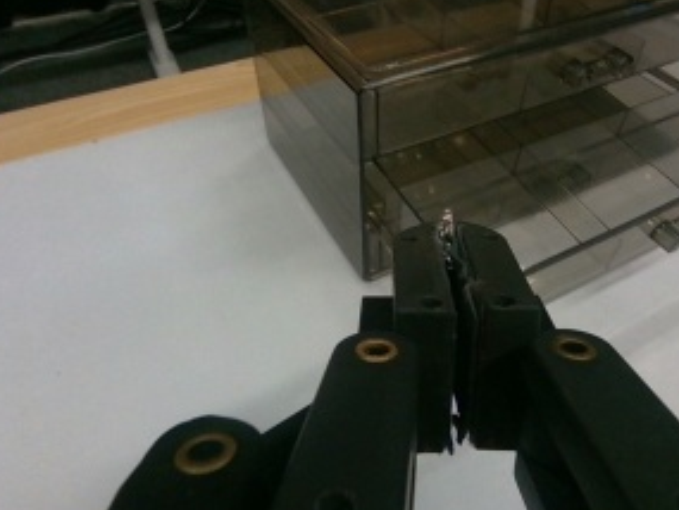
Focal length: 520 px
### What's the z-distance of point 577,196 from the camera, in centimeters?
About 28.5 centimeters.

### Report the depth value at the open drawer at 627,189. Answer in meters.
About 0.287 meters.

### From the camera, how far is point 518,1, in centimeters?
About 29.1 centimeters.

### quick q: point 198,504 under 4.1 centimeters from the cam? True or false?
False.

